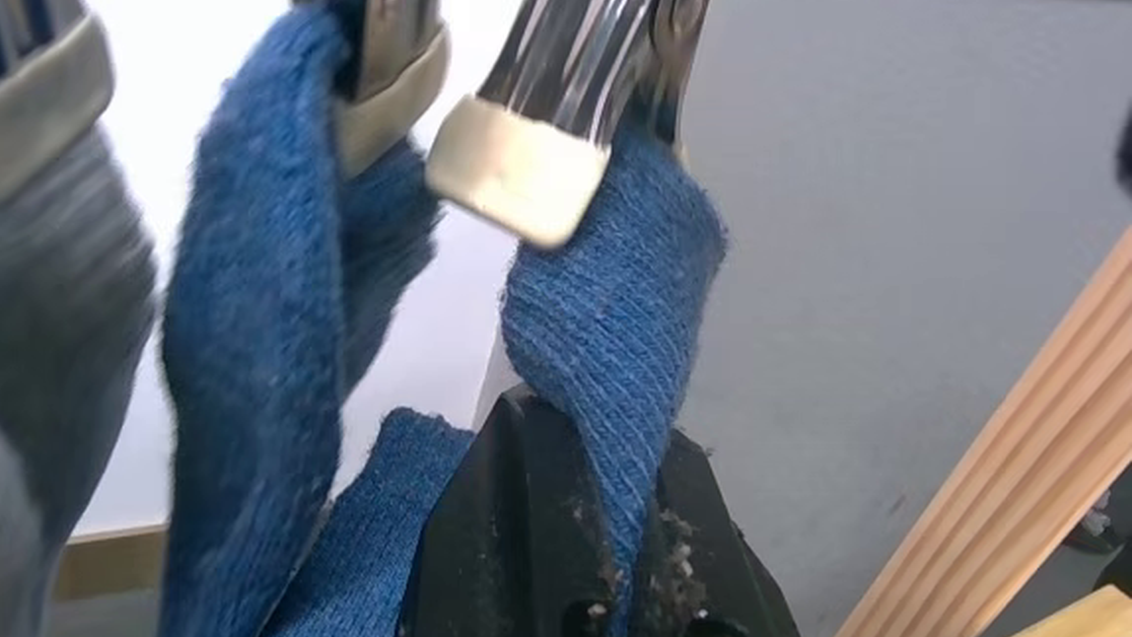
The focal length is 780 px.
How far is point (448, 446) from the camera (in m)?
0.108
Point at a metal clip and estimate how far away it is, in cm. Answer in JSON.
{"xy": [604, 34], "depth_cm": 7.1}
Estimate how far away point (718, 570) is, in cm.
6.6
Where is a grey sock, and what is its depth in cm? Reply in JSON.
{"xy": [12, 310], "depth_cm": 9.9}
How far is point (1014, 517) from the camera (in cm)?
34.1
